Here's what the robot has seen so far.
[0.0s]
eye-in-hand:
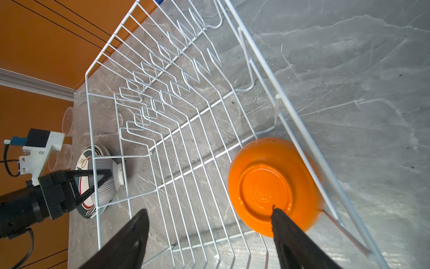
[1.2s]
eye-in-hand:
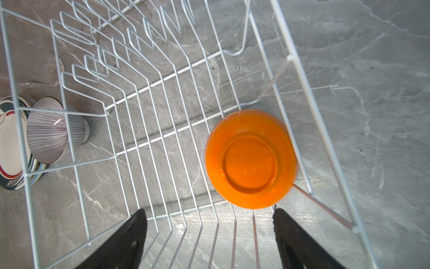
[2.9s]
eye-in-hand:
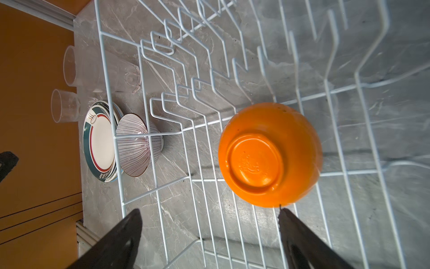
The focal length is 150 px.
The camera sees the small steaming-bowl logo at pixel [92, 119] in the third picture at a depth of 42.0 cm.
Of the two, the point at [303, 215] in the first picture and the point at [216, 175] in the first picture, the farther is the point at [216, 175] in the first picture.
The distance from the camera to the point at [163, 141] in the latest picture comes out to 32.1 cm.
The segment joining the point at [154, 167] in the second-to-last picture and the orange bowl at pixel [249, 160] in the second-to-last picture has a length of 18.9 cm.
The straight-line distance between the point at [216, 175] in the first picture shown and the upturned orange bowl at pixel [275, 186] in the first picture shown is 13.7 cm.
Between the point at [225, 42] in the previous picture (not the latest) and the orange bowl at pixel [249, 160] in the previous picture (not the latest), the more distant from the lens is the point at [225, 42] in the previous picture (not the latest).
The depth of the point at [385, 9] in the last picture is 15.1 cm.
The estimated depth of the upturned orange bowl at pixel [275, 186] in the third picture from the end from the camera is 15.0 cm.
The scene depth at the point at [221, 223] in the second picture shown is 23.3 cm.
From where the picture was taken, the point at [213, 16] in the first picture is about 32.2 cm away.
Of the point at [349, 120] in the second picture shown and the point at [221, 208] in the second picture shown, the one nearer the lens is the point at [349, 120] in the second picture shown.
